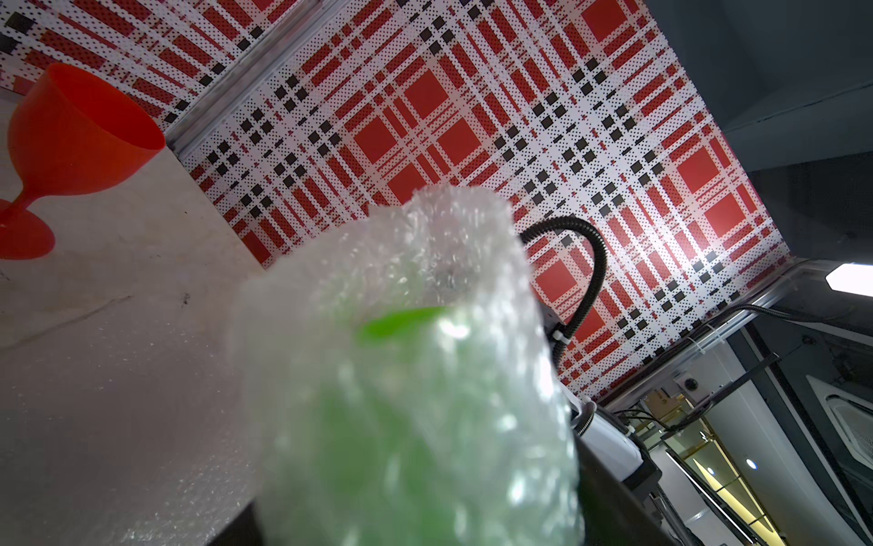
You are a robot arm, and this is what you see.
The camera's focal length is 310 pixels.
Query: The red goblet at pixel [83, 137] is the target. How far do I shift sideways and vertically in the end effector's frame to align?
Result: Shift 29.8 cm left and 6.5 cm up.
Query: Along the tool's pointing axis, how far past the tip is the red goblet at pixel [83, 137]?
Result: Estimated 21.1 cm.
